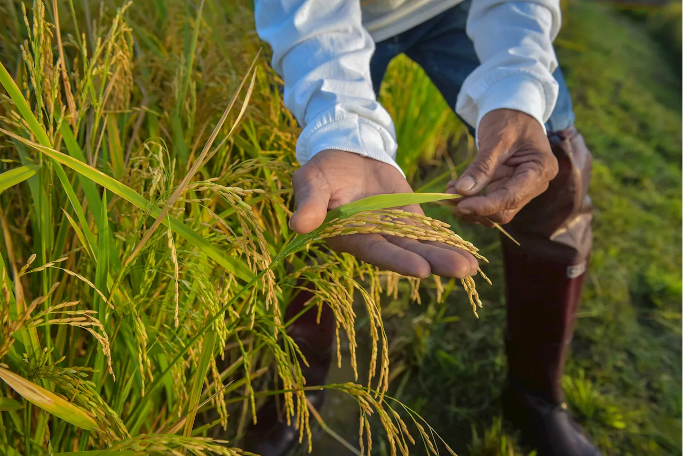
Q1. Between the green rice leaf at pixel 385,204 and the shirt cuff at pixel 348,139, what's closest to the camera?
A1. The green rice leaf.

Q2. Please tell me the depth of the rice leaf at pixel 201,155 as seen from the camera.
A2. Approx. 47.6 centimetres.

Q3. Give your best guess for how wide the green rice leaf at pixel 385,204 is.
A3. Approx. 1.1 centimetres.

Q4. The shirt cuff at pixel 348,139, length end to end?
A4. Approx. 10.0 centimetres.

